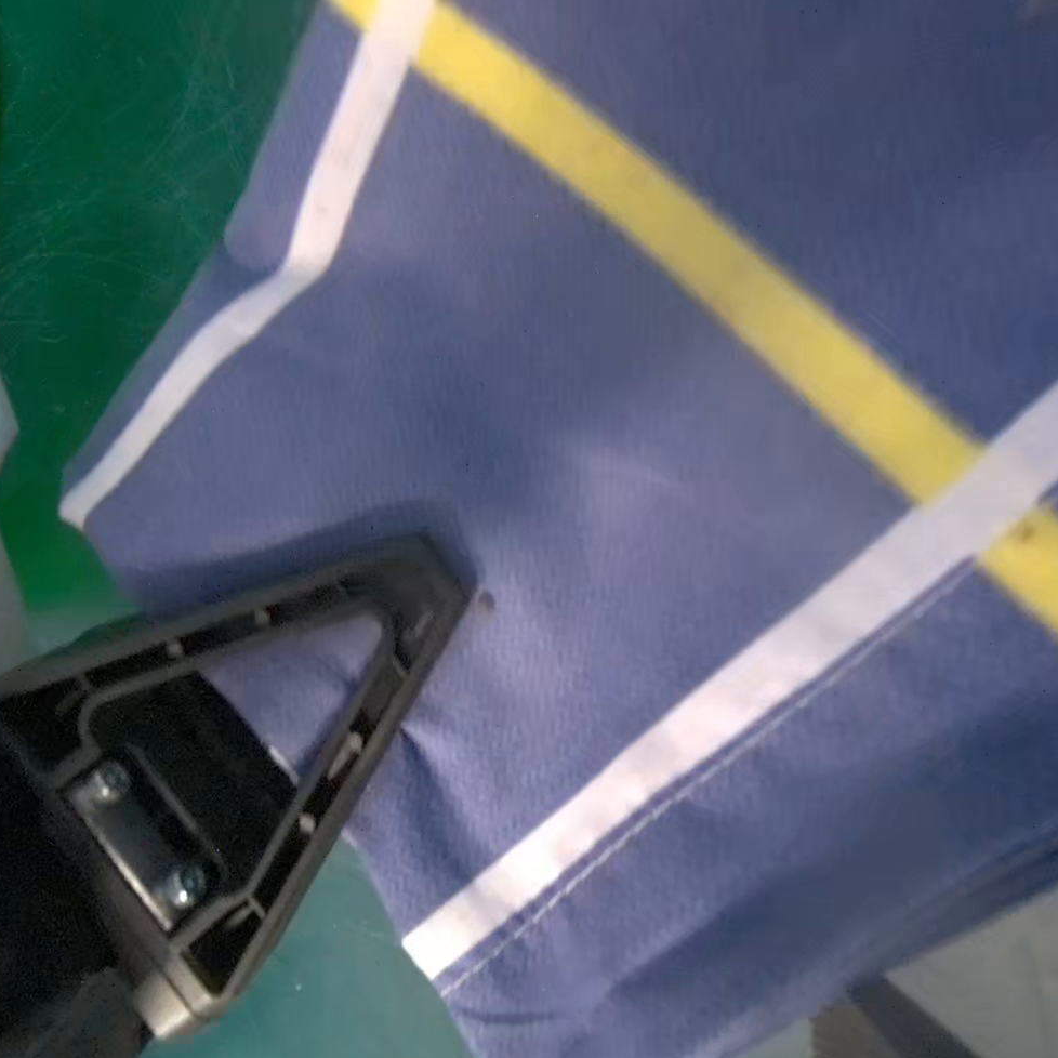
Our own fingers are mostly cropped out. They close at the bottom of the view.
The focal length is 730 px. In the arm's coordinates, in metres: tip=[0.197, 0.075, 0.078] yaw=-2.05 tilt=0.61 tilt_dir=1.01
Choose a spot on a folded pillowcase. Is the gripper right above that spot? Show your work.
Folded pillowcase: pixel (764, 423)
Where the gripper would land: (661, 756)
Gap right in the picture ≈ 0.011 m
Gap up in the picture ≈ 0.065 m
Picture right, in the arm's axes = (cos(yaw), sin(yaw)) = (cos(-2.05), sin(-2.05)) = (-0.461, -0.887)
Picture up, in the arm's axes = (-sin(yaw), cos(yaw)) = (0.887, -0.461)
Move = gap right × picture right + gap up × picture up = 0.011 × (-0.461, -0.887) + 0.065 × (0.887, -0.461) = (0.053, -0.040) m
Target = tip + move = (0.197, 0.075) + (0.053, -0.040) = (0.250, 0.035) m
Length of the move = √(0.053² + (-0.040)²) = 0.066 m
Lined up (within 0.02 m)? 0.066 ≥ 0.02, so no
